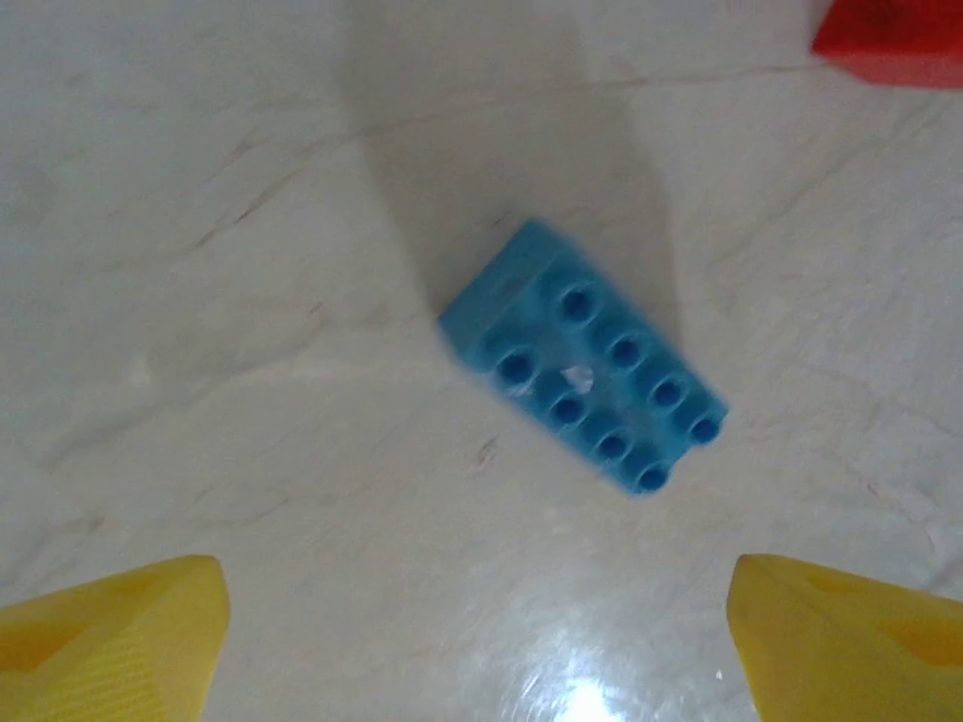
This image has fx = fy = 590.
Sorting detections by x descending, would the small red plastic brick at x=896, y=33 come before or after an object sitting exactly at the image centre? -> before
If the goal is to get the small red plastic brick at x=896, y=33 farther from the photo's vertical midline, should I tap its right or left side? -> left
